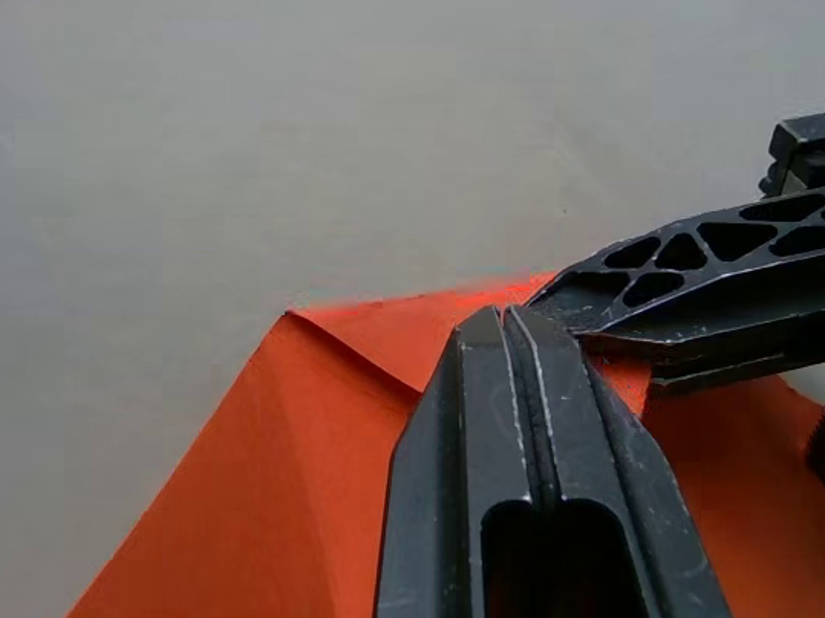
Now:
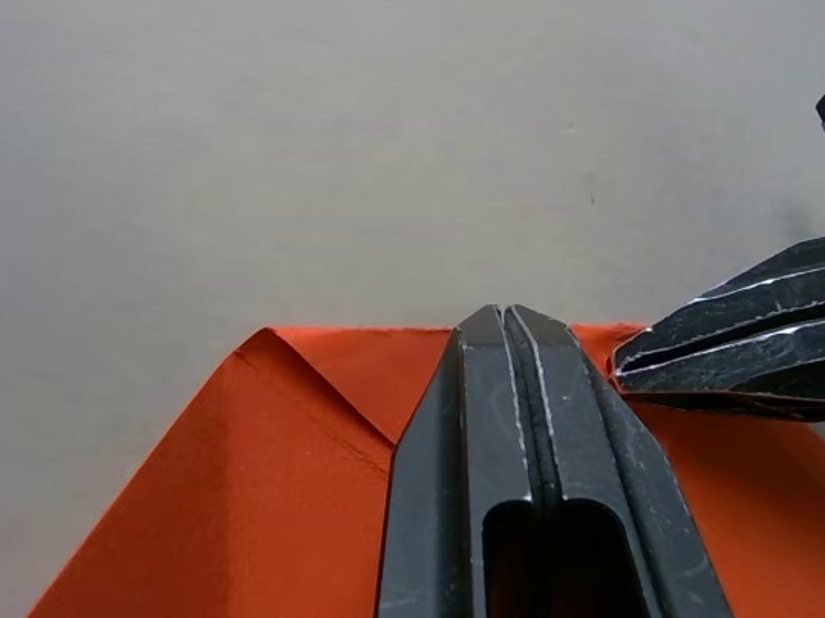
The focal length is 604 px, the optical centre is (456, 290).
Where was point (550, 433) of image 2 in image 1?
on the gripper
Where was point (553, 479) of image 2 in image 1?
on the gripper
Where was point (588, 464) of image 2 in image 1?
on the gripper
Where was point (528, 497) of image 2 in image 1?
on the gripper
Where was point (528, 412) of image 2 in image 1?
on the gripper
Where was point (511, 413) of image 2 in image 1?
on the gripper
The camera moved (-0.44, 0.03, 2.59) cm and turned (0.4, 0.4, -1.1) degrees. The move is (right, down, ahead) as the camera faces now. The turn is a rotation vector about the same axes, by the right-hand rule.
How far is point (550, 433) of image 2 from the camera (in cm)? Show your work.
In image 1: it moves with the camera, so can't triangulate
Depth by eye ≈ 6.4 cm
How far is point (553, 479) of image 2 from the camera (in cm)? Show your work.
In image 1: it moves with the camera, so can't triangulate
Depth by eye ≈ 6.0 cm
